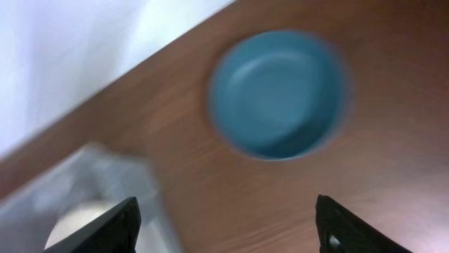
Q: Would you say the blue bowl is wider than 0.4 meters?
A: Nope.
